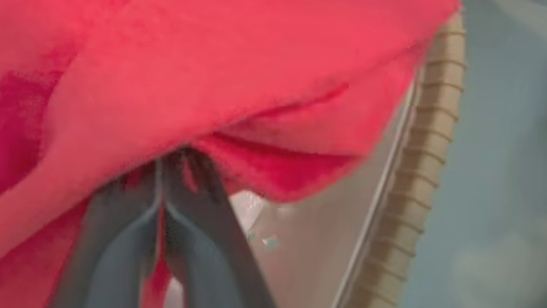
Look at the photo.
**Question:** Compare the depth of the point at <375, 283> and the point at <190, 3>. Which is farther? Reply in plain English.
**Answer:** The point at <375, 283> sits farther back.

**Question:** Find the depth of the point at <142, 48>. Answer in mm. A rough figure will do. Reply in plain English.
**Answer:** 90mm.

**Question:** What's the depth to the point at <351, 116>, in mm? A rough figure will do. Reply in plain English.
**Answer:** Its depth is about 99mm.

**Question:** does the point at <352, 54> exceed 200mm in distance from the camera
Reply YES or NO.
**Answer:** NO

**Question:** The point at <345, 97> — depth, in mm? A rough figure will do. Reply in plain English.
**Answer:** It's 97mm away.

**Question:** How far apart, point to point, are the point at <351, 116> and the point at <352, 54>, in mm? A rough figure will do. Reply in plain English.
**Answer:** Straight line: 11mm.

